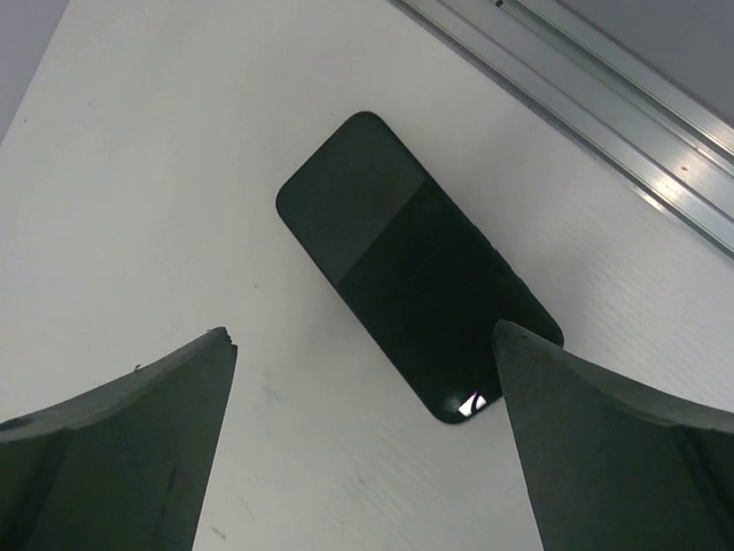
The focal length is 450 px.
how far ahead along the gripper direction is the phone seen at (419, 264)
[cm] 5.9 cm.
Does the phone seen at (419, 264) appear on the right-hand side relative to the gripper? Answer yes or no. Yes.
